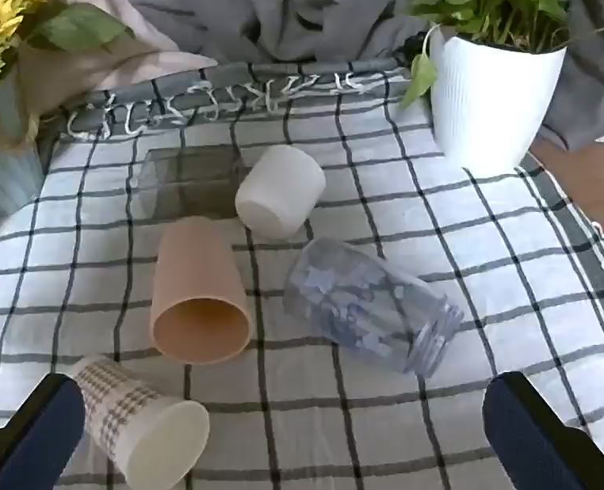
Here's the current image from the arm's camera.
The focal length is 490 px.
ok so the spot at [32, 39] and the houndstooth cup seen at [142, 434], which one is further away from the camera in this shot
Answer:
the spot at [32, 39]
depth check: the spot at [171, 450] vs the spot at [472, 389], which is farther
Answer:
the spot at [472, 389]
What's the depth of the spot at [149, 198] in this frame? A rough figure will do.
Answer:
0.50 m
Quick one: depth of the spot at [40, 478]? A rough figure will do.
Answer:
0.08 m
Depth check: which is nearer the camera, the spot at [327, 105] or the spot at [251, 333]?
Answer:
the spot at [251, 333]
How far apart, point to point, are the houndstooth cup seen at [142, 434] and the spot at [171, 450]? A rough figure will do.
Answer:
0.04 m
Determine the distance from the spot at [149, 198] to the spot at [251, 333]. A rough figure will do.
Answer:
0.23 m
